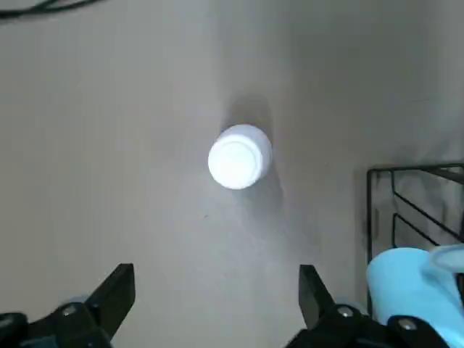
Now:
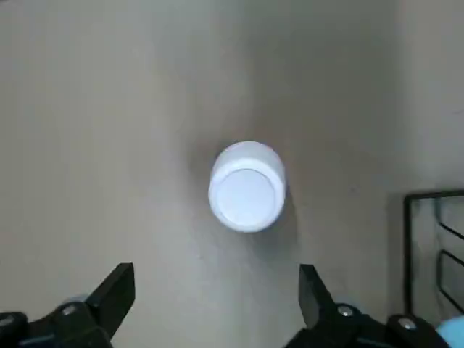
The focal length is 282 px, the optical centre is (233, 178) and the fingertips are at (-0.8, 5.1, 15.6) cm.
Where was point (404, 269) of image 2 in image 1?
[367, 231]
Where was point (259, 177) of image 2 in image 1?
[244, 148]
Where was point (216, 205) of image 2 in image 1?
[211, 170]
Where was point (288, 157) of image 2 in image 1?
[277, 138]
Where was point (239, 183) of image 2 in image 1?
[228, 152]
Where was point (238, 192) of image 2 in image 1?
[228, 159]
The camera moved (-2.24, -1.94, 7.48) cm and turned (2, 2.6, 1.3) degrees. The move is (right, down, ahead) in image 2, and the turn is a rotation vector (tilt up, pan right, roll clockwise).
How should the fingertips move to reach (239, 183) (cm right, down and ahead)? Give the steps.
Match in image 1: (228, 152)
Lens distortion: small
Without the rotation = (228, 152) rotated by (-2, -2.6, -1.3) degrees = (215, 162)
Parallax in x = 215 - 239 = -24 px
Pixels from centre = 215 - 233 = -18 px
Depth = (focal length * move right - pixels from centre * move ahead) / parallax = (282 * (-2.24) - (-18) * 7.48) / (-24) = (-631.68 - (-134.64)) / (-24) = -497.04 / (-24) = 20.7 cm
Right of the camera = (x - centre x) * depth / focal length = (239 - 233) * 20.7 / 282 = 0.4 cm
Down from the camera = (y - centre y) * depth / focal length = (183 - 178) * 20.7 / 282 = 0.4 cm
Offset = (right, down, depth) - fingertips = (0.4, 0.4, 20.7) - (-0.8, 5.1, 15.6) = (1.2, -4.7, 5.1) cm
Between the fingers? no
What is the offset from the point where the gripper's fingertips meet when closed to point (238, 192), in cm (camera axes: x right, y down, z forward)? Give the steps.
Match in image 1: (228, 159)
Lens distortion: small
Without the rotation = (228, 159) rotated by (-2, -2.6, -1.3) degrees = (215, 169)
Parallax in x = 215 - 238 = -23 px
Pixels from centre = 215 - 233 = -18 px
Depth = (focal length * move right - pixels from centre * move ahead) / parallax = (282 * (-2.24) - (-18) * 7.48) / (-23) = (-631.68 - (-134.64)) / (-23) = -497.04 / (-23) = 21.6 cm
Right of the camera = (x - centre x) * depth / focal length = (238 - 233) * 21.6 / 282 = 0.4 cm
Down from the camera = (y - centre y) * depth / focal length = (192 - 178) * 21.6 / 282 = 1.1 cm
Offset = (right, down, depth) - fingertips = (0.4, 1.1, 21.6) - (-0.8, 5.1, 15.6) = (1.2, -4.0, 6.0) cm
Between the fingers? no
